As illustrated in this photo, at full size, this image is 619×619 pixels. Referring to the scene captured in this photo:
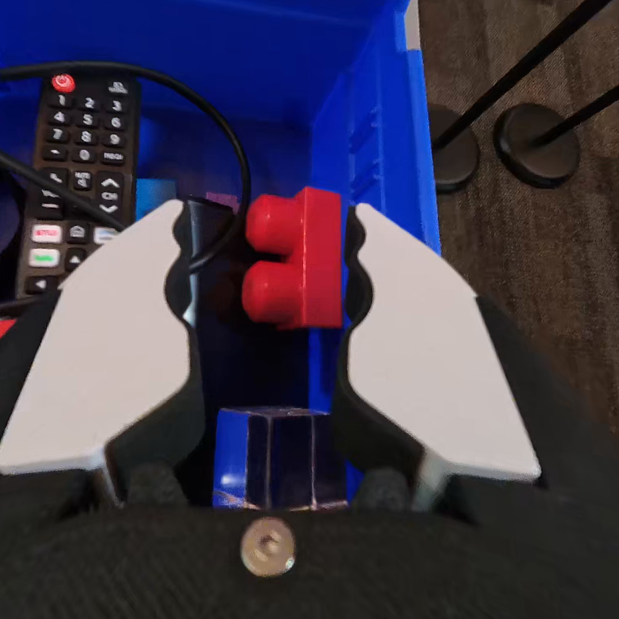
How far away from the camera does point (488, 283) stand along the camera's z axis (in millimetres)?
1146

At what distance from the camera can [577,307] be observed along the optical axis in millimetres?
1205

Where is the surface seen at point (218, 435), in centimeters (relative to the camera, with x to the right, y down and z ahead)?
(-3.9, 4.9, 19.9)

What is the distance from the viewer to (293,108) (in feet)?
0.785

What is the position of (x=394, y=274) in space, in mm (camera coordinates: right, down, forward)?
(18, -9, 102)

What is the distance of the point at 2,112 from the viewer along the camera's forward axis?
0.207 m

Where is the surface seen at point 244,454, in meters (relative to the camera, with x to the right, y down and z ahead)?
(-0.026, 0.052, 0.185)

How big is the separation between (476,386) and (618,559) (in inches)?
1.02

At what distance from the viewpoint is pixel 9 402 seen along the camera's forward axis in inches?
2.75

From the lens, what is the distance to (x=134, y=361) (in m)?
0.078

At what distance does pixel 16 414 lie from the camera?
0.069m

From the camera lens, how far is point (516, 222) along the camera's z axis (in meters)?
1.195

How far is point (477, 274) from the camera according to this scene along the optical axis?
1.140 metres
